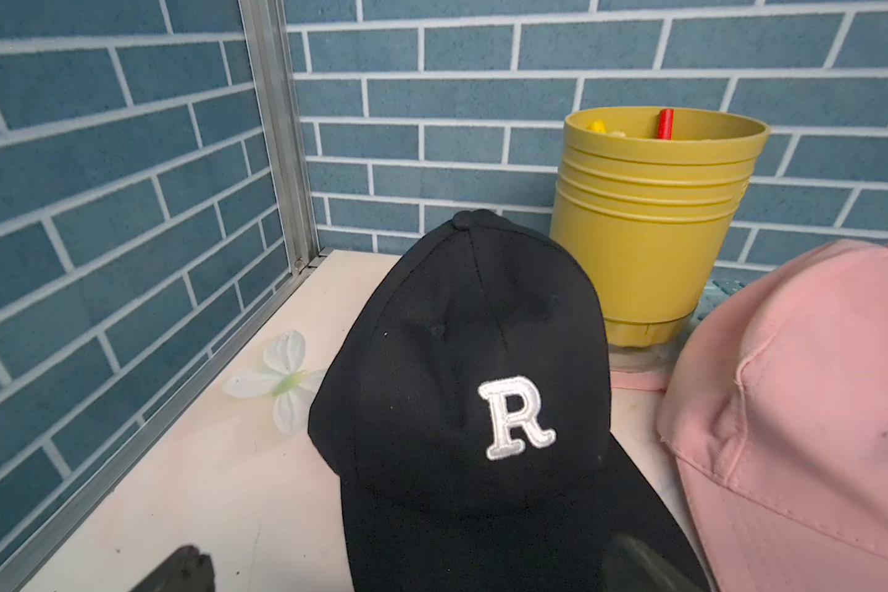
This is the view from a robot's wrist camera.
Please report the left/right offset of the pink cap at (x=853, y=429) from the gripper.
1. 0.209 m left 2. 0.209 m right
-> 2
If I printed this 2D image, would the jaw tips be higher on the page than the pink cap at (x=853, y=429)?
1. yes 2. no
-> 2
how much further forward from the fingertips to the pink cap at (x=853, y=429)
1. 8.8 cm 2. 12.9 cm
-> 1
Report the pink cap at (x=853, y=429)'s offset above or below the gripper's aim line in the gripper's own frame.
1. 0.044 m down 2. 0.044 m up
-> 1
